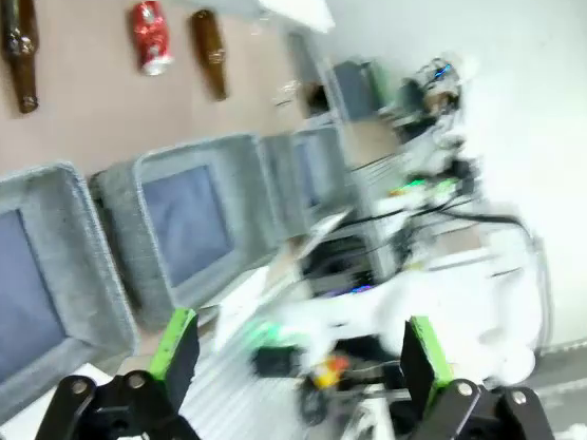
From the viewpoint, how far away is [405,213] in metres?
1.96

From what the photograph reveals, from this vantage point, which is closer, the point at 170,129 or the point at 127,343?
the point at 127,343

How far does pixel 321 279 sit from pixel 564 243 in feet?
7.48

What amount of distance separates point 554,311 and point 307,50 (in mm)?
3372

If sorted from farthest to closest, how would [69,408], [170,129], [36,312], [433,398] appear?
[170,129] → [36,312] → [433,398] → [69,408]

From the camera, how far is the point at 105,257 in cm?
34.8

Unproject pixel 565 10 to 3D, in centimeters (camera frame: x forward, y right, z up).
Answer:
(221.2, 224.3, 171.6)

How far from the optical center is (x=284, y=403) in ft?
3.13

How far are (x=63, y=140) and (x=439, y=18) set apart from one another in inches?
125.67

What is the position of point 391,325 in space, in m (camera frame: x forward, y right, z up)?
(0.826, 0.222, -0.238)

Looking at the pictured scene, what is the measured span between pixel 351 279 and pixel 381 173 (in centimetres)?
63.3

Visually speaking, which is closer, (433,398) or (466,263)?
(433,398)

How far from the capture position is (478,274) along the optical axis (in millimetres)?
1727

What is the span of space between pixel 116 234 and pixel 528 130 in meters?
3.21

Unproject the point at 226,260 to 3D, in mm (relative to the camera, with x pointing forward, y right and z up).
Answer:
(651, -115, -69)

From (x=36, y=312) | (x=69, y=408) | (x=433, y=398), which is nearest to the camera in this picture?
(x=69, y=408)

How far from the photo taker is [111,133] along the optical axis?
19.53 inches

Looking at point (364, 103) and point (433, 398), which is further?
point (364, 103)

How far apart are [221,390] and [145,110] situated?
0.59 m

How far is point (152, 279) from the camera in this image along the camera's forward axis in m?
0.43

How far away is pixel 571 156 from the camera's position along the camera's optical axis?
8.398ft

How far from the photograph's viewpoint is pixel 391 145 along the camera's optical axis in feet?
8.12

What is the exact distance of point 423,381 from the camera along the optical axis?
0.364ft
